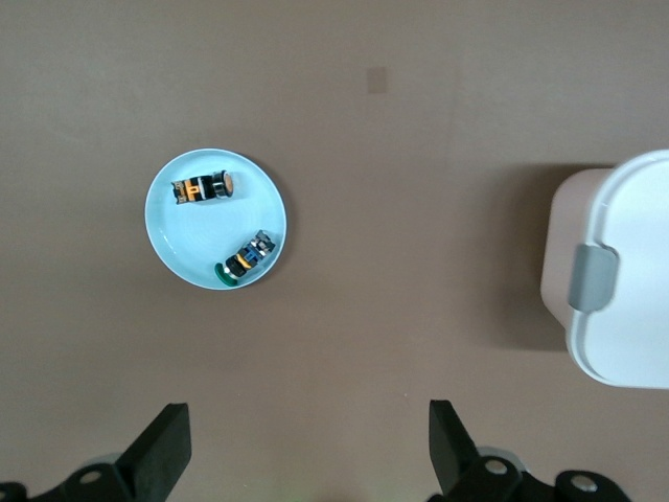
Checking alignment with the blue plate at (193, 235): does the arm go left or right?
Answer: The blue plate at (193, 235) lies to the gripper's left.
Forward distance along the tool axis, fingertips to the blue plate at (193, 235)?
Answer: The axial distance from the jaws to the blue plate at (193, 235) is 38.6 centimeters.
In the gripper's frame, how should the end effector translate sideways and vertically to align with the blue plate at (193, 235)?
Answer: To center the blue plate at (193, 235) on the tool axis, the gripper moves 18.4 centimeters left and 5.5 centimeters up.
